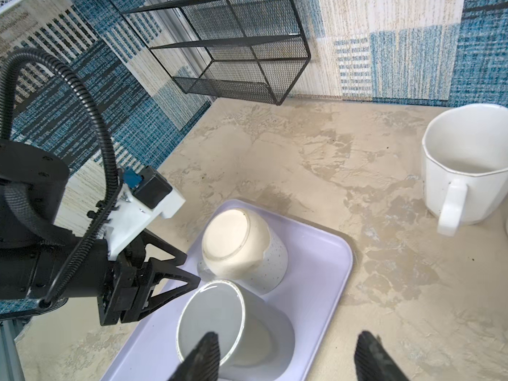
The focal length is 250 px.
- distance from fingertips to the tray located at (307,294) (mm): 233
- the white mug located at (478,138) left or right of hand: right
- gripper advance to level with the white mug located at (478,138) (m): 0.198
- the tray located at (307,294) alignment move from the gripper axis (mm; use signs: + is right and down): 29, 149
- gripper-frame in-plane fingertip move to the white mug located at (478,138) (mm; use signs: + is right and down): 205, -33
